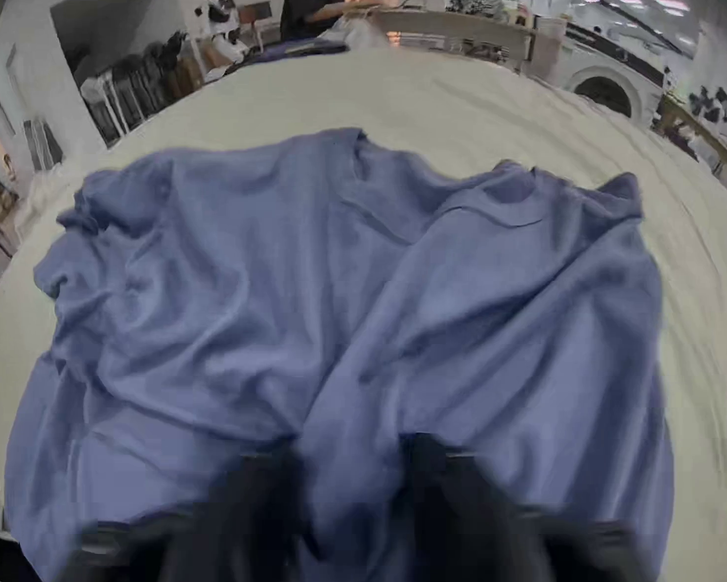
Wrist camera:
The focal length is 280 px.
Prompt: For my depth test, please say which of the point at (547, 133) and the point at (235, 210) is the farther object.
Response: the point at (547, 133)

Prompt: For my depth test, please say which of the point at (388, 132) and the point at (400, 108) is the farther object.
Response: the point at (400, 108)

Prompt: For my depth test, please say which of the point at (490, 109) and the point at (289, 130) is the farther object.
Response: the point at (490, 109)

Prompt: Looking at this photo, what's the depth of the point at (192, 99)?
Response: approx. 42.2 cm

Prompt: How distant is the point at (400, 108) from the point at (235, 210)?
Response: approx. 22.3 cm

